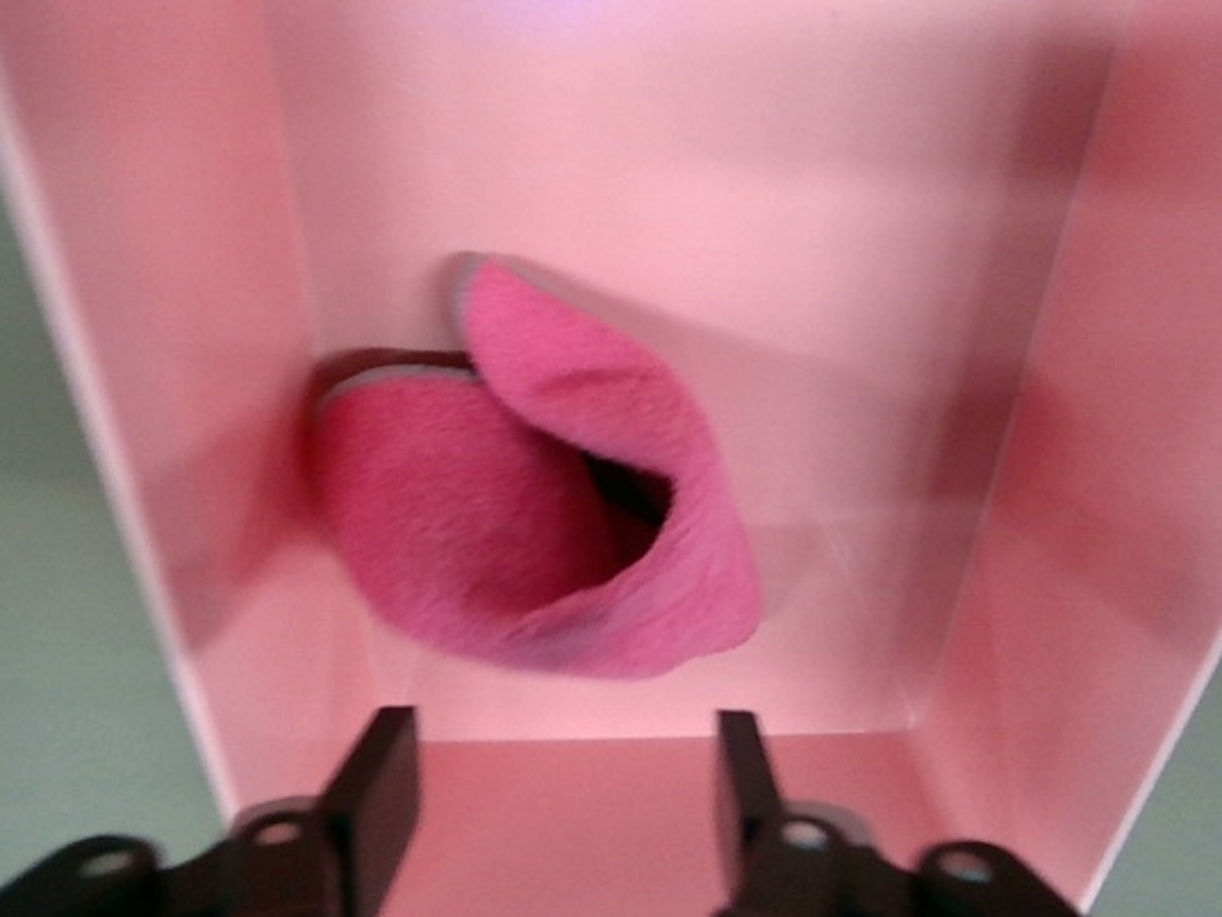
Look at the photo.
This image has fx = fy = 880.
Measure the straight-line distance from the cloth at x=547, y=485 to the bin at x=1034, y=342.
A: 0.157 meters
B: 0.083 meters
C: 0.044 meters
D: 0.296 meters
A: 0.157 meters
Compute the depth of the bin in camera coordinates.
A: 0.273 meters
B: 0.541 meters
A: 0.273 meters
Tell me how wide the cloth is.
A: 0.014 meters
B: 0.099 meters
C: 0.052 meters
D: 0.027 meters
B: 0.099 meters
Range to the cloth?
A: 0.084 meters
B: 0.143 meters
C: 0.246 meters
C: 0.246 meters
